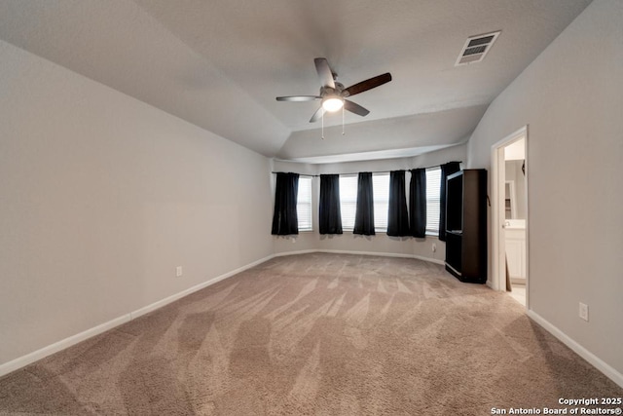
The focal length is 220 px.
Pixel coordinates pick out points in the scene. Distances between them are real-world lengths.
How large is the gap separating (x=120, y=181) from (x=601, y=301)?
14.3 feet

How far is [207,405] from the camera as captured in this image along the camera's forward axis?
1351 mm

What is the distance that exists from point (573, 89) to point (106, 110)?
4.32m

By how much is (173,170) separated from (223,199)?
1008mm

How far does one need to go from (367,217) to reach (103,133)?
5014 millimetres

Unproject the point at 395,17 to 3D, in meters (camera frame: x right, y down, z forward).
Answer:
(0.67, -1.52, 1.75)

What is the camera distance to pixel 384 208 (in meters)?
5.63

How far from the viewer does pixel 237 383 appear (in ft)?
5.03

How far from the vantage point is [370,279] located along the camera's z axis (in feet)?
12.5

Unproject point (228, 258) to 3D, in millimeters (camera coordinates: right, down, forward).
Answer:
(-1503, 914, 3986)

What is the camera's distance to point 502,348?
6.15 feet

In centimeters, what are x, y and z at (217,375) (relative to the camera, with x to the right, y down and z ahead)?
(-68, 122, 160)

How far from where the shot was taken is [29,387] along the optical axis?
5.00 ft

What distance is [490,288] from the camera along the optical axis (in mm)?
3225

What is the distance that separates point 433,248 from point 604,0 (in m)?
4.11

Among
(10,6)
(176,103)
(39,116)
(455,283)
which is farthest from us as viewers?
(455,283)

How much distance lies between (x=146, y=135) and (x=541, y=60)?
432cm

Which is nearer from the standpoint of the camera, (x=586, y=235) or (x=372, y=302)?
(x=586, y=235)

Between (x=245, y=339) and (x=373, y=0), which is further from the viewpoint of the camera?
(x=245, y=339)

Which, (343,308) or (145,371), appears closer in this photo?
(145,371)

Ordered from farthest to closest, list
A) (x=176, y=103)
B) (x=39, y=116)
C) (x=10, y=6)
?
(x=176, y=103), (x=39, y=116), (x=10, y=6)

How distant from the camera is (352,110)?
2619mm

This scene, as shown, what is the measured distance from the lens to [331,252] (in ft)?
19.7
